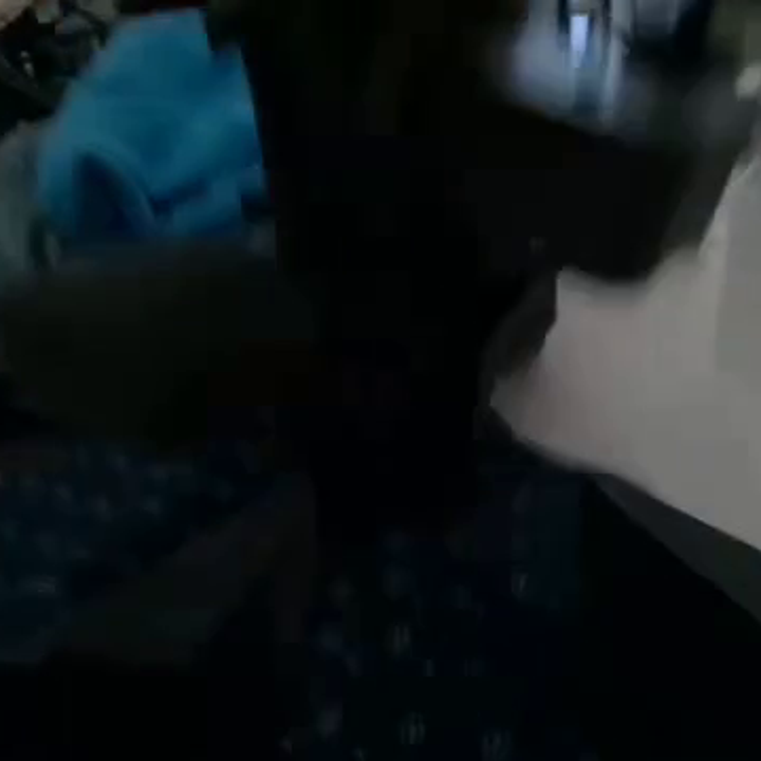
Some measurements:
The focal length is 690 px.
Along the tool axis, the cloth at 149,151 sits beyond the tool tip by 0.19 meters.
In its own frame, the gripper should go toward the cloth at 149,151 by 0.10 meters to the left and 0.05 meters up.
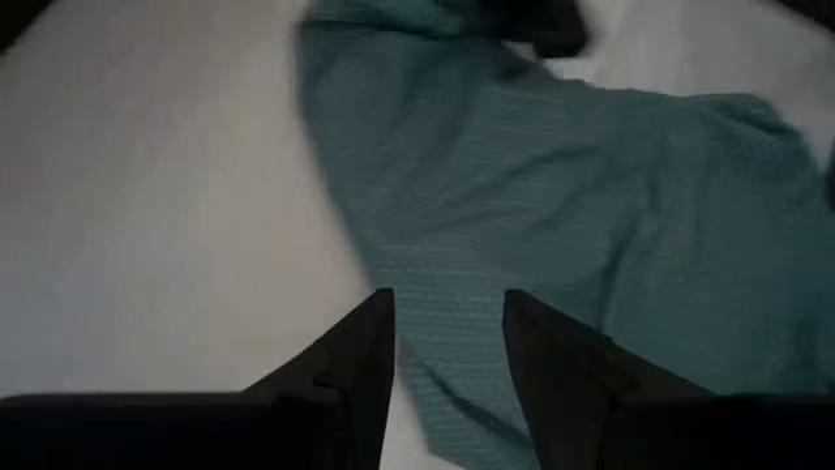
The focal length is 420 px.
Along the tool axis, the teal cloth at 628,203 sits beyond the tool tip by 0.29 meters.
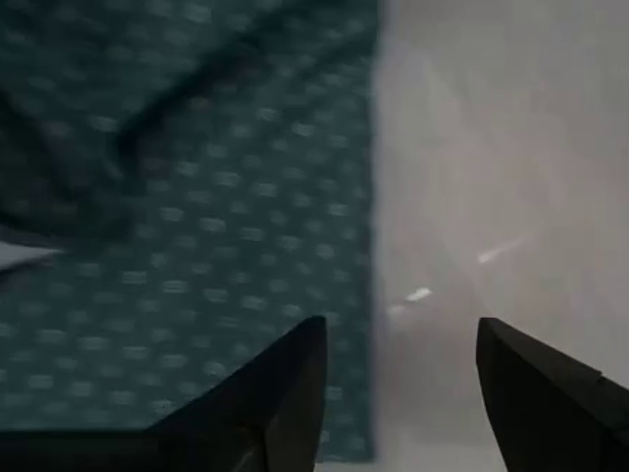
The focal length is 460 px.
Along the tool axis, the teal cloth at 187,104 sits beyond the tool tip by 0.06 meters.
